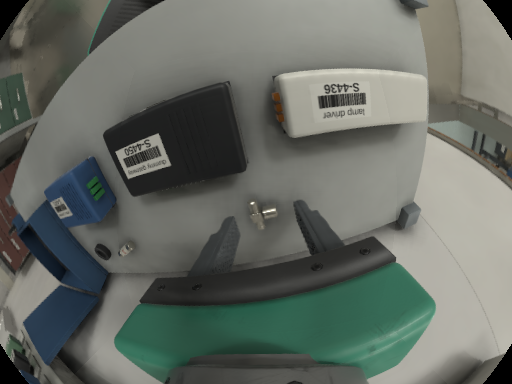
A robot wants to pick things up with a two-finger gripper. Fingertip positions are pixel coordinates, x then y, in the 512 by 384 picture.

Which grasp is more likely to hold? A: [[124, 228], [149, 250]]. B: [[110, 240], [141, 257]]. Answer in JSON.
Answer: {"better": "B", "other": "misses"}

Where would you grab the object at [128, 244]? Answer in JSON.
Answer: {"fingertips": [[118, 241], [135, 253]]}

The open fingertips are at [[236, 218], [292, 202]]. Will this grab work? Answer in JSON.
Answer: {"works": true}

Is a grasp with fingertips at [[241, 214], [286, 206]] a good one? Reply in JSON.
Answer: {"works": true}

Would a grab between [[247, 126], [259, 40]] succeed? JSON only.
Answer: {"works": false, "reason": "misses"}

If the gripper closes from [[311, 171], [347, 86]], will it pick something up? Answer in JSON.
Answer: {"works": false, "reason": "finger_hits_object"}

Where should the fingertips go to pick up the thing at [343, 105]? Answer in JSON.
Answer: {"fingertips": [[350, 57], [357, 131]]}

